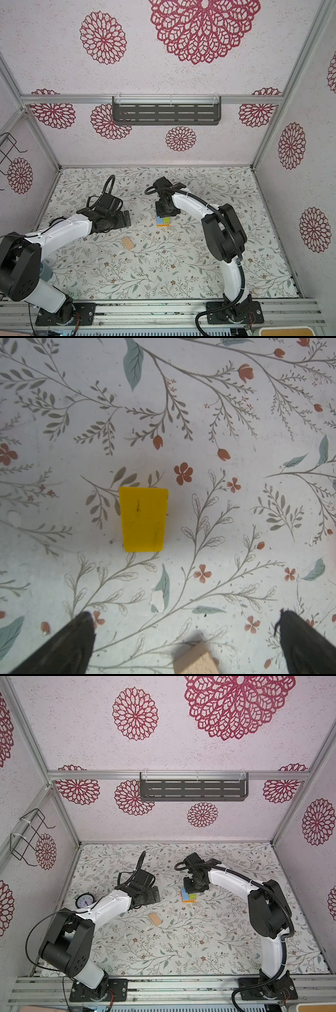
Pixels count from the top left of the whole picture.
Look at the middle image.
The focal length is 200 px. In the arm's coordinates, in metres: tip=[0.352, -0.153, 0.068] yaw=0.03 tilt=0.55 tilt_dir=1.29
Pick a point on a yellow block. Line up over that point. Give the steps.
Yellow block: at (144, 519)
Going straight down, the gripper lands at: (172, 582)
Gap right in the picture ≈ -0.022 m
Gap up in the picture ≈ 0.048 m
Picture right, in the arm's axes = (cos(yaw), sin(yaw)) = (cos(0.03), sin(0.03)) = (1.000, 0.030)
Picture up, in the arm's axes = (-sin(yaw), cos(yaw)) = (-0.030, 1.000)
Move = gap right × picture right + gap up × picture up = -0.022 × (1.000, 0.030) + 0.048 × (-0.030, 1.000) = (-0.023, 0.047) m
Target = tip + move = (0.352, -0.153) + (-0.023, 0.047) = (0.329, -0.106) m
Length of the move = √((-0.023)² + 0.047²) = 0.052 m
Lined up to begin with (within 0.02 m)? 0.052 ≥ 0.02, so no
